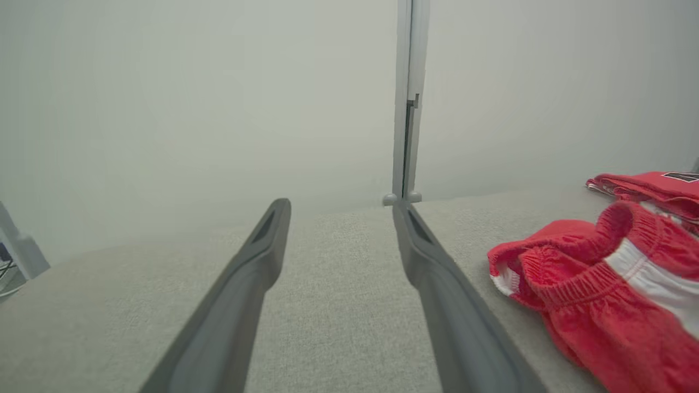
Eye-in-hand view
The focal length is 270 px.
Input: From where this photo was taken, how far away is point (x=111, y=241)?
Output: Around 66 centimeters.
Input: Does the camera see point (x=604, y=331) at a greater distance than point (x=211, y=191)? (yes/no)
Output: No.
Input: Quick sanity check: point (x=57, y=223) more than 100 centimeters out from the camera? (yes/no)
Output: No.
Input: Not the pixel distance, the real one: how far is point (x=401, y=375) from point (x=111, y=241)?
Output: Around 81 centimeters.
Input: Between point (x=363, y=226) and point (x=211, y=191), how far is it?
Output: Around 46 centimeters.
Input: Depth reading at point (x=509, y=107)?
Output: Around 69 centimeters.
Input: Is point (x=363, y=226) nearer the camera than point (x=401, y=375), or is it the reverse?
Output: Point (x=401, y=375).
